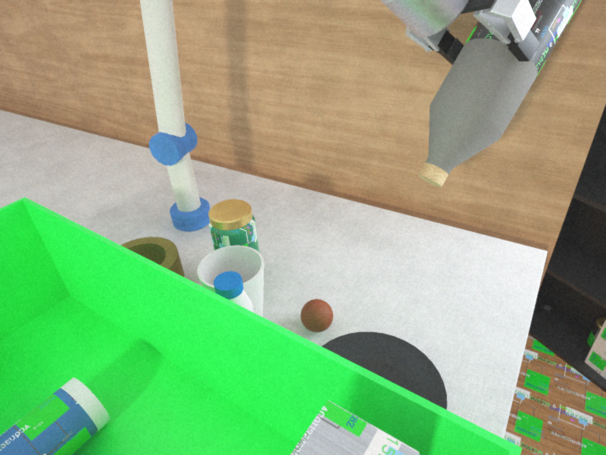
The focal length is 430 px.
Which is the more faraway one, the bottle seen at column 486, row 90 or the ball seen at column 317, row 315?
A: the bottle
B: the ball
B
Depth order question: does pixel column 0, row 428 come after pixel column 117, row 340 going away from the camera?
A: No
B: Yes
A
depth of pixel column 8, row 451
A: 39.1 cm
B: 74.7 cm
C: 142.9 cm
A
